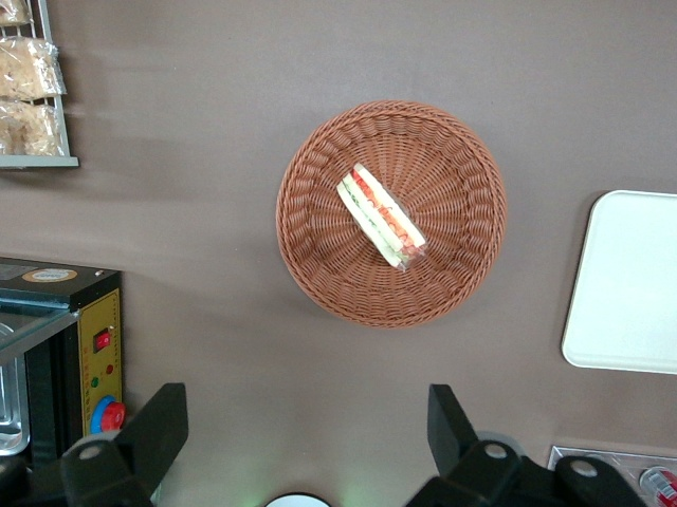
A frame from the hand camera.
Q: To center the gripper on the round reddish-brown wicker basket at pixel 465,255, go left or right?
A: Right
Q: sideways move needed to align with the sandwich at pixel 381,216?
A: Right by 0.061 m
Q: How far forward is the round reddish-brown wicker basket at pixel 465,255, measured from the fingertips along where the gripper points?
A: Approximately 0.398 m
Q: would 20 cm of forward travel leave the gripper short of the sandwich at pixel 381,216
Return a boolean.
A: True
